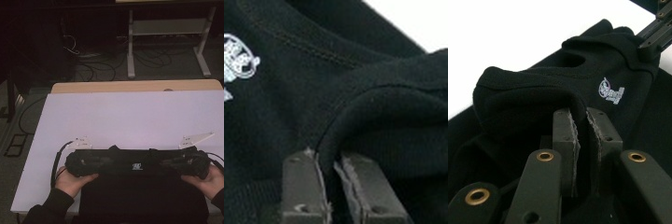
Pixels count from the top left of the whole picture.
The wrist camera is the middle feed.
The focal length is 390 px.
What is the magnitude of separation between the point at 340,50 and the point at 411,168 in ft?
0.15

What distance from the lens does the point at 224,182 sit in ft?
0.38

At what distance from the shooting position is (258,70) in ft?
0.45

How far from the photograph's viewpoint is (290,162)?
3.66 inches

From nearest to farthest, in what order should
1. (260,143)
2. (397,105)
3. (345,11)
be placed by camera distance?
(397,105) → (260,143) → (345,11)

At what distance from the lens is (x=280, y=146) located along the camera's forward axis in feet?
0.38

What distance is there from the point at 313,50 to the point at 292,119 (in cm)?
2.5

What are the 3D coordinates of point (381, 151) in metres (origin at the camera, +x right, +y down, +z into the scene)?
(0.011, 0.010, 0.101)

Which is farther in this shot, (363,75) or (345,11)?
(345,11)

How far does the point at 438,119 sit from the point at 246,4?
9.0cm

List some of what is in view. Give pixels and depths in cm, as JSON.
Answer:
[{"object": "ribbed neckline", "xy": [294, 23], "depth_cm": 14.0}]

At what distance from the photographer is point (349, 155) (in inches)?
3.80

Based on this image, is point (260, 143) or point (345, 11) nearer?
point (260, 143)

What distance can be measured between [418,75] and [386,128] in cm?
1.8

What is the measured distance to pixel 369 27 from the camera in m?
0.21

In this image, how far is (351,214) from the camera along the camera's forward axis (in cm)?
8.4

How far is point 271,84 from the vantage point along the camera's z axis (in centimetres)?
13.1

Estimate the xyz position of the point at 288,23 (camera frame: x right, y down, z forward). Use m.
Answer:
(-0.017, -0.031, 0.141)
